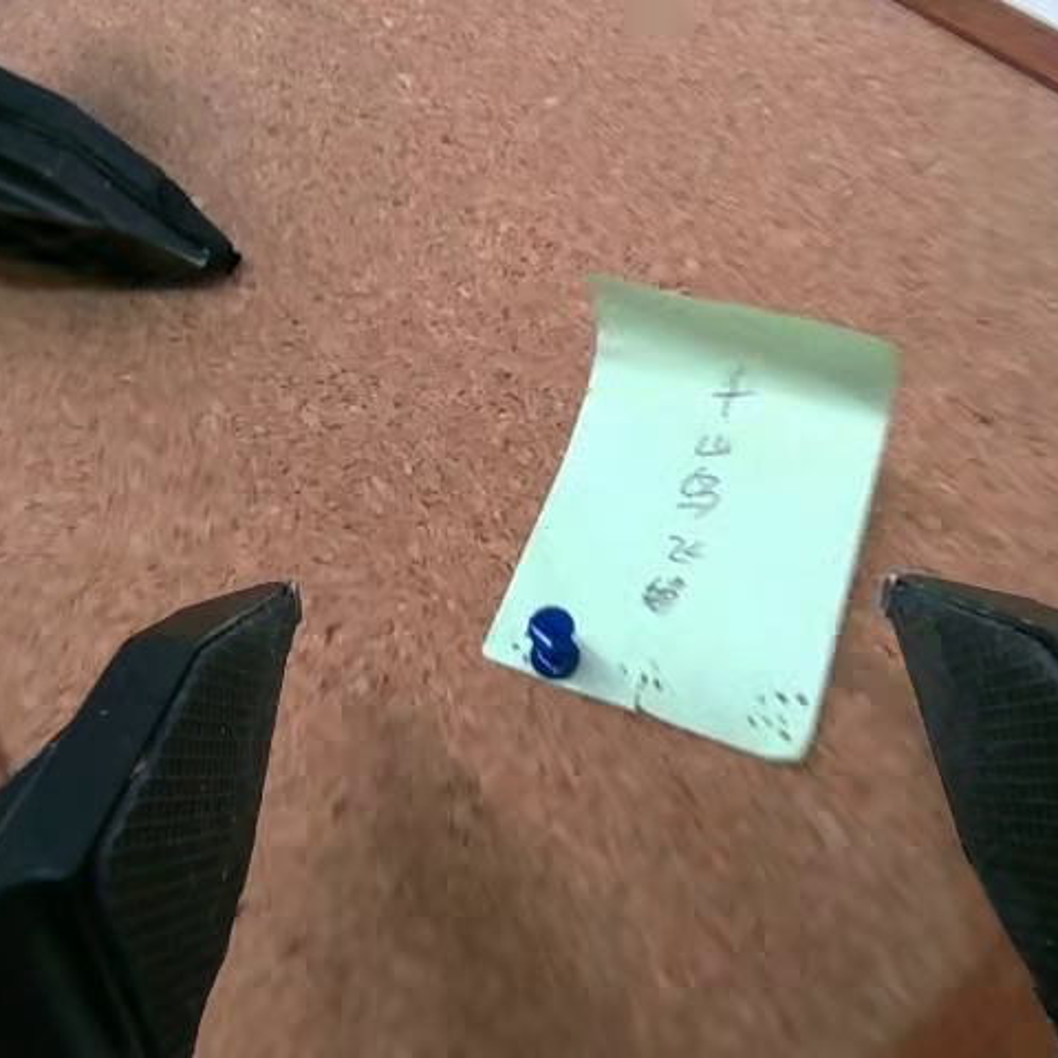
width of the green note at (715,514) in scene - 2 in
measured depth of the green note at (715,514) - 6 in
